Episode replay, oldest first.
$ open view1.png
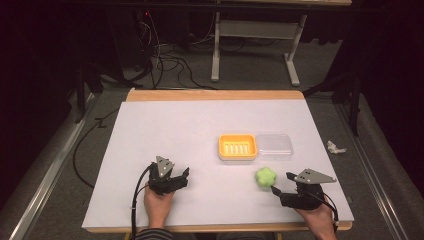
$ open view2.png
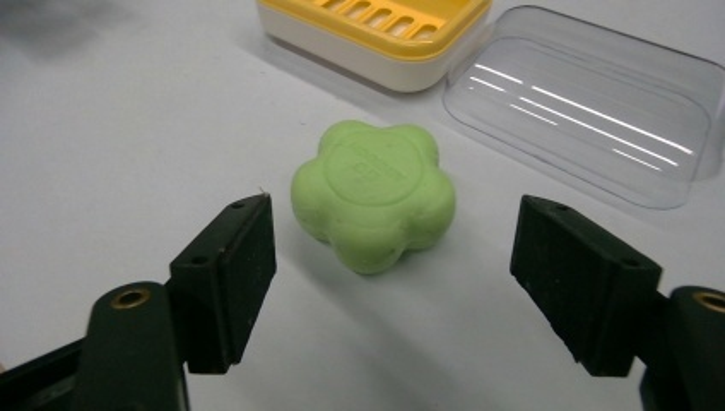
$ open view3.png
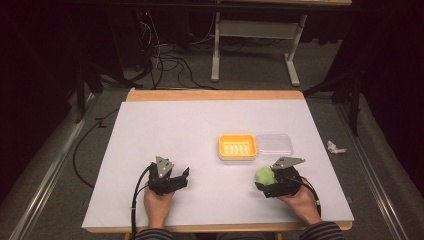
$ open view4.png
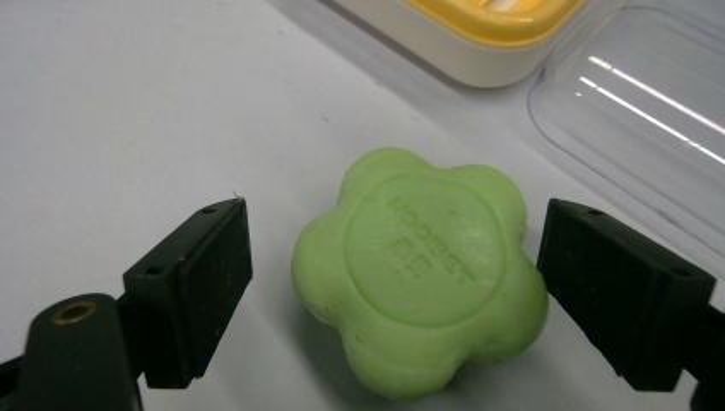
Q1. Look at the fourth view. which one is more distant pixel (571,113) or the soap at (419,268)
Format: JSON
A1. {"result": "pixel (571,113)"}

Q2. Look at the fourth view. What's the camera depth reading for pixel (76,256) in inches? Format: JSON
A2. {"result_in": 5.0}

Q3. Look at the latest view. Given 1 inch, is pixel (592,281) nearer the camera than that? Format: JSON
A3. {"result": false}

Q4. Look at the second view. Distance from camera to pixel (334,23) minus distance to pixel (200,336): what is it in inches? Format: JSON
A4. {"result_in": 5.2}

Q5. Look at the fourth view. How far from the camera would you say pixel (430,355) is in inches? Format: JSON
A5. {"result_in": 3.1}

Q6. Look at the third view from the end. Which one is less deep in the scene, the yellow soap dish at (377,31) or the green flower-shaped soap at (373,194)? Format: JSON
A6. {"result": "green flower-shaped soap"}

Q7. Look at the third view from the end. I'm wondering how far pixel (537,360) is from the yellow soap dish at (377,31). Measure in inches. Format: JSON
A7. {"result_in": 6.5}

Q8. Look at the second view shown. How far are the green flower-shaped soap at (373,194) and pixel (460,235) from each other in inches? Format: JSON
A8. {"result_in": 2.1}

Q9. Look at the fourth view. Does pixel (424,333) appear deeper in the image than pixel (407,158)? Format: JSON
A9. {"result": false}

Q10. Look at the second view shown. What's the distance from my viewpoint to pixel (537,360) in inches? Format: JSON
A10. {"result_in": 5.4}

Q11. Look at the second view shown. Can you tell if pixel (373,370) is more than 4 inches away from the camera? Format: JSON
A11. {"result": true}

